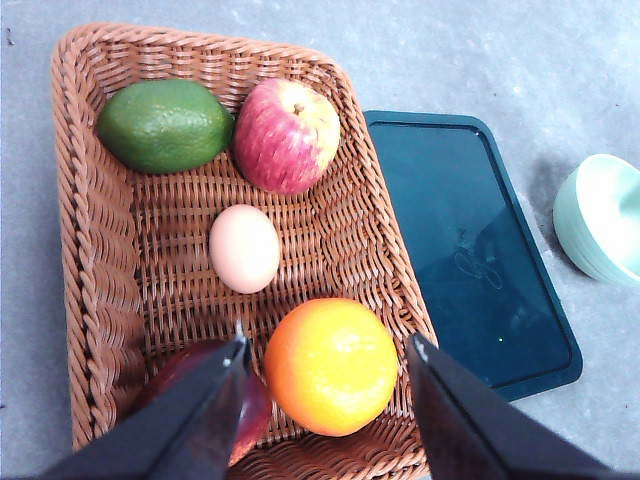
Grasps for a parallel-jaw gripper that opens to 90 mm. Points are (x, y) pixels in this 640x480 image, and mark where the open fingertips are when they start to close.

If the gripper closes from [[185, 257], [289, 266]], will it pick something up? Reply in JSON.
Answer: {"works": true}

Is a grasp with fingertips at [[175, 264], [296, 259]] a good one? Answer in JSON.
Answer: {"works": true}

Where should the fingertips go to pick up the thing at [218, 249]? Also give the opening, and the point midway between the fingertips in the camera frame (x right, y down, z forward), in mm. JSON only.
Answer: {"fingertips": [[189, 256], [283, 255]], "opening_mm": 63, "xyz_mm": [-63, 11, 303]}

